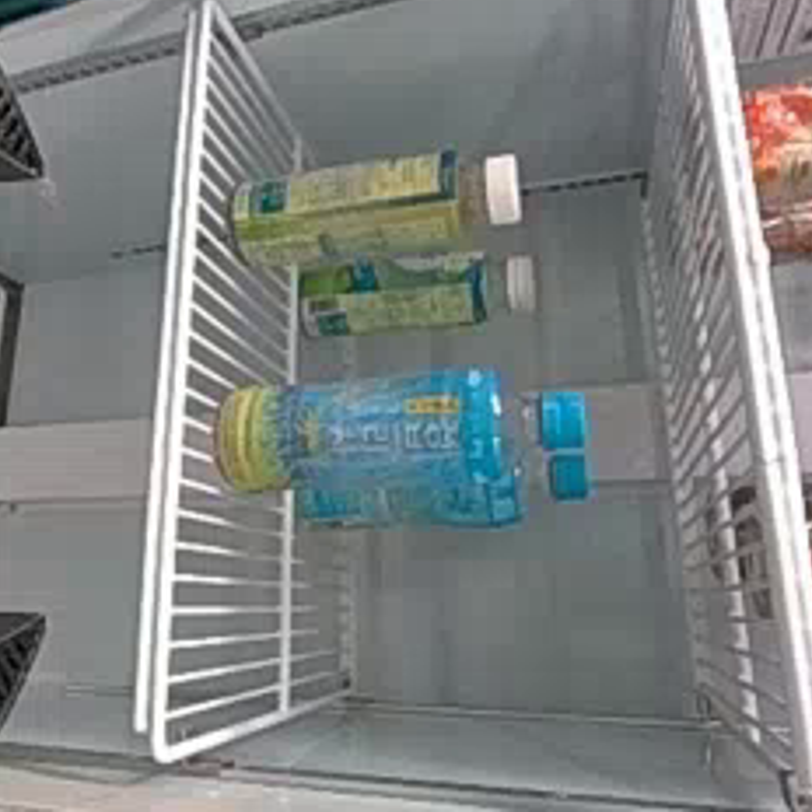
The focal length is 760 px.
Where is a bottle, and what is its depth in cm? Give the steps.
Pixel: (390, 208)
Edges: (232, 230), (516, 192)
Size in pixels = sqrt((516 - 232)^2 + (230 - 192)^2) = 287 px
Actual size ≈ 17.5 cm
Depth = focal length * actual size / size in pixels = 760 * 17.5 / 287 = 46.3 cm
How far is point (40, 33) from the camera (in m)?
0.529
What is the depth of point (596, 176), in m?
0.691
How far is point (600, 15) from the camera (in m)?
0.503
